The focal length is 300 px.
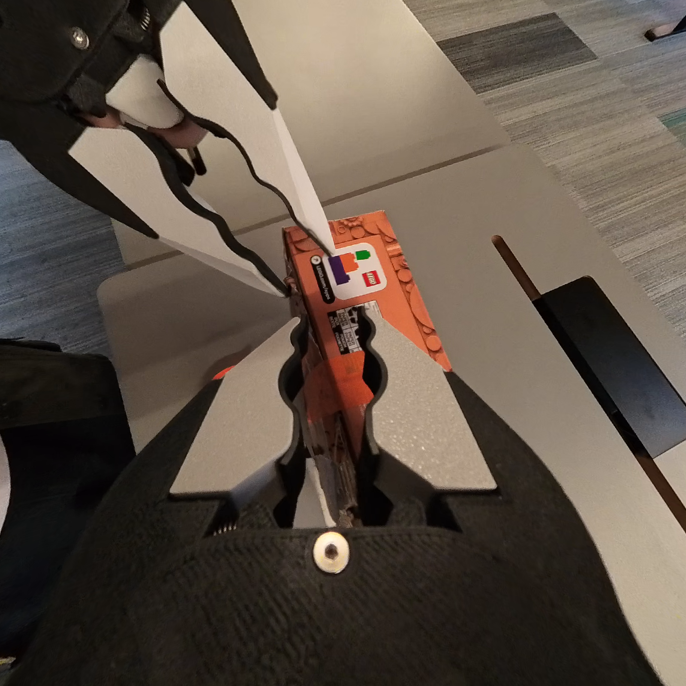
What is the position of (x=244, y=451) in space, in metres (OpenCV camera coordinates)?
(-0.023, 0.026, 0.071)

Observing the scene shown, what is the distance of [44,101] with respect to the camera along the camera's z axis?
10.5 cm

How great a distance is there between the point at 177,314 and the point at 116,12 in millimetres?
362

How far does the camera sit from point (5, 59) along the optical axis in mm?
98

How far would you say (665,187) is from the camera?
158.8 centimetres

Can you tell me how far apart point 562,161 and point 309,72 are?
158.2 cm

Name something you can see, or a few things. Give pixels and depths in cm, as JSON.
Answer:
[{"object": "orange box", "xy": [366, 294], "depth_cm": 15.8}, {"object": "grey table", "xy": [502, 333], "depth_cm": 44.5}]

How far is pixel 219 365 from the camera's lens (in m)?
0.40

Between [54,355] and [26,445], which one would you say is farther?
[54,355]

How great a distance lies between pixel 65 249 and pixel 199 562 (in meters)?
1.72

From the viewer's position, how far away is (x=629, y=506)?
0.39 metres

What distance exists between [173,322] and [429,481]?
43.4 cm

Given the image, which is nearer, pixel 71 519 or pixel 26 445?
pixel 26 445

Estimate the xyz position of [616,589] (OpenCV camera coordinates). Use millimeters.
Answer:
(317, 287, 359)

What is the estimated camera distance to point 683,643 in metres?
0.35

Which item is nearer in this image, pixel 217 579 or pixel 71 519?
pixel 217 579

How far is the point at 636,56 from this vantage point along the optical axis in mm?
1898

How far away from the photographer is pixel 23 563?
28.0 cm
